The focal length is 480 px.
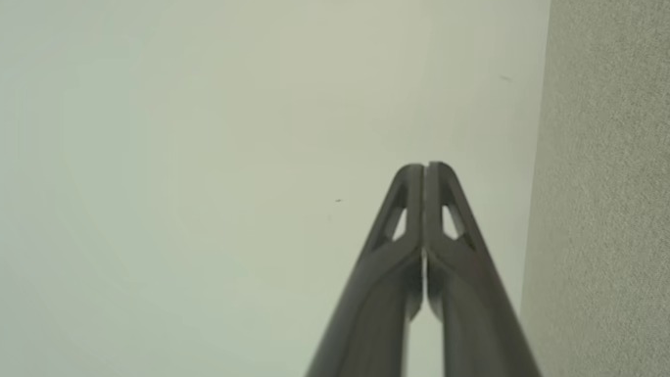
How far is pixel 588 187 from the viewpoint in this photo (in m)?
0.30

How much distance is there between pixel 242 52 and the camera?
531 millimetres

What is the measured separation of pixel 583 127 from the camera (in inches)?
12.05

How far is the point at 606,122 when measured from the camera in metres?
0.27

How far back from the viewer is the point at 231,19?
20.49 inches

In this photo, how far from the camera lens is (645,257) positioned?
0.742ft

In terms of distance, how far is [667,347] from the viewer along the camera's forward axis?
0.21m

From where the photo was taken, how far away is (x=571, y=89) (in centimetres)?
32.9
